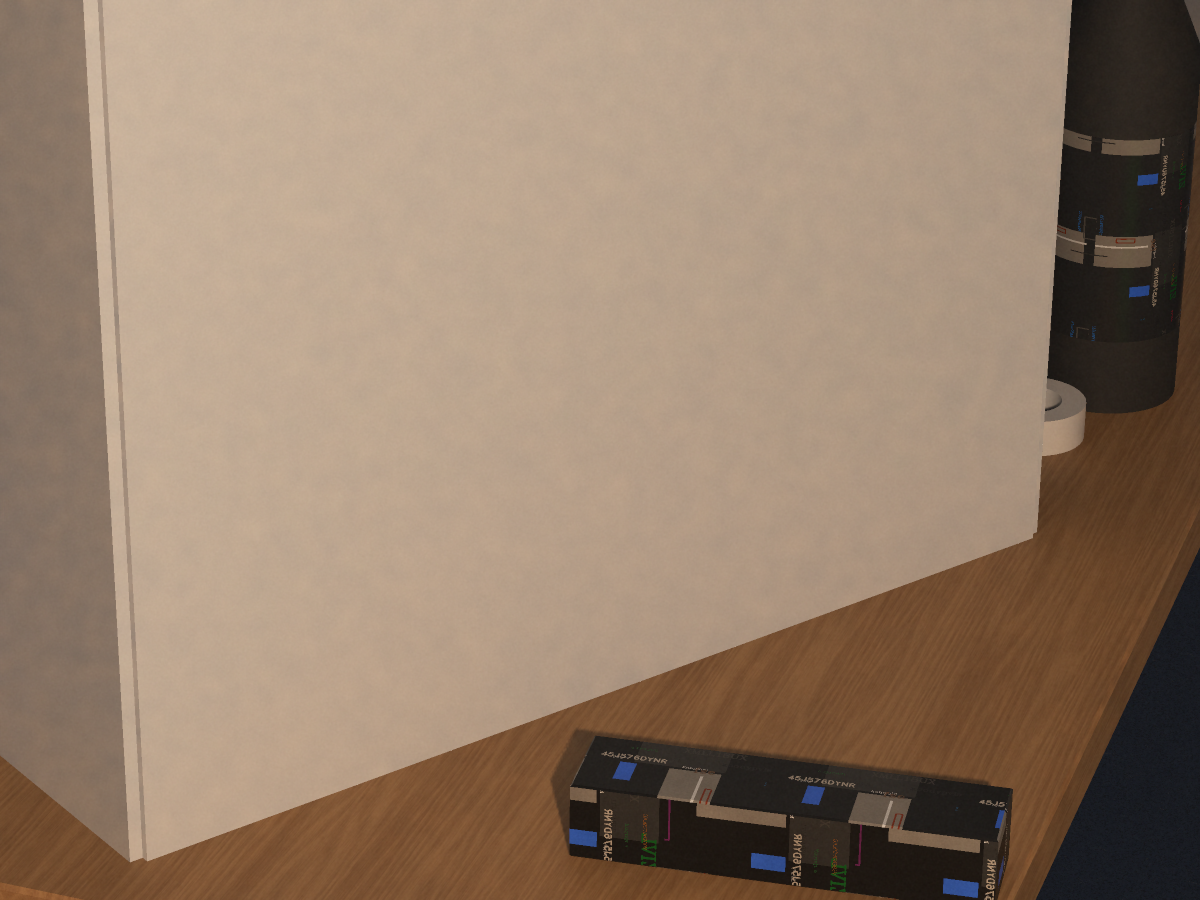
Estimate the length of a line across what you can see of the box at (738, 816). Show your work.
True size ≈ 17.7 cm
Edges: (570, 795), (1008, 850)
Size in pixels = sqrt((1008 - 570)^2 + (850 - 795)^2) = 441 px
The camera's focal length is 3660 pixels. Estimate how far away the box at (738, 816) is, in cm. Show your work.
Depth = focal length * true size / size in pixels = 3660 * 17.7 / 441 = 146.9 cm
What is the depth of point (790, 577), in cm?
166.3
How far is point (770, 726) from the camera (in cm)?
159.1
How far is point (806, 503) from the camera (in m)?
1.653
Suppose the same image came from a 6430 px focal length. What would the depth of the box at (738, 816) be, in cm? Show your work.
Depth = focal length * true size / size in pixels = 6430 * 17.7 / 441 = 258.1 cm
